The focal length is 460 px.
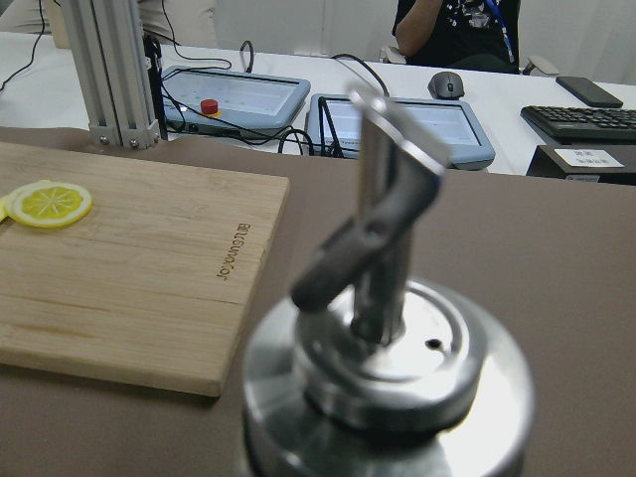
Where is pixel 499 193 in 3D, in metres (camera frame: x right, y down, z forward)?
(0.192, -0.047, 0.489)

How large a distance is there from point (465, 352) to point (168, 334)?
0.200m

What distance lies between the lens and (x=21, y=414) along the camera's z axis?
268 millimetres

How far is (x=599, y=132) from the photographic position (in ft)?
2.661

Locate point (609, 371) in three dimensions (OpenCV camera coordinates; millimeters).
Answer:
(202, 93, 318)

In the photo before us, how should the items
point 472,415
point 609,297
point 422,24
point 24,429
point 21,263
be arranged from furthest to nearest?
point 422,24 → point 609,297 → point 21,263 → point 24,429 → point 472,415

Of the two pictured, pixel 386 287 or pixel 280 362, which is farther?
pixel 280 362

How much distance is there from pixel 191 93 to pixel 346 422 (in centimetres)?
79.2

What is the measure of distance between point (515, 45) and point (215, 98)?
1192 mm

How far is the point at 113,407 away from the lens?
0.902 feet

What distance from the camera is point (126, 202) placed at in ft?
1.347

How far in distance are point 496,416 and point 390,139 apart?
0.113 meters

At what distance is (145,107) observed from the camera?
19.25 inches

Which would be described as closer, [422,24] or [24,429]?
[24,429]

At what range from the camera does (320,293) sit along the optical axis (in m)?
0.155

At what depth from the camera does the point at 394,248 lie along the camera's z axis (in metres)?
0.149

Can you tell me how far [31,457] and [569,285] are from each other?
0.399m

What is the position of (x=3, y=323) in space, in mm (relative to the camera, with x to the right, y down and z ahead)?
(-206, 56, 298)

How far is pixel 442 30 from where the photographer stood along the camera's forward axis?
1.523 meters

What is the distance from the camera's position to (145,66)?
47.5 centimetres

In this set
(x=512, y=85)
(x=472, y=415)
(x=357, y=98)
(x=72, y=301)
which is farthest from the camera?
(x=512, y=85)

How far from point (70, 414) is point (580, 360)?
336 millimetres

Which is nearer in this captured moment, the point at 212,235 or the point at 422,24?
the point at 212,235
